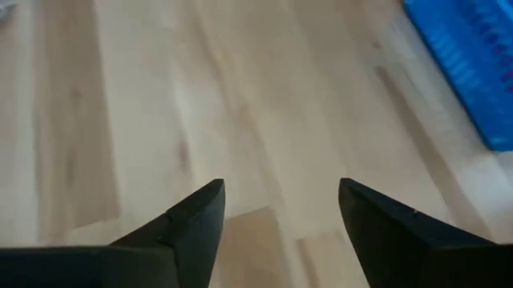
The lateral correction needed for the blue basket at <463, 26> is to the right.
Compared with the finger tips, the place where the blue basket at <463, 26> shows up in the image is higher.
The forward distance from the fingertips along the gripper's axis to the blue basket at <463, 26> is 3 in.
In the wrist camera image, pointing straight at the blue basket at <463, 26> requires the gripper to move up.
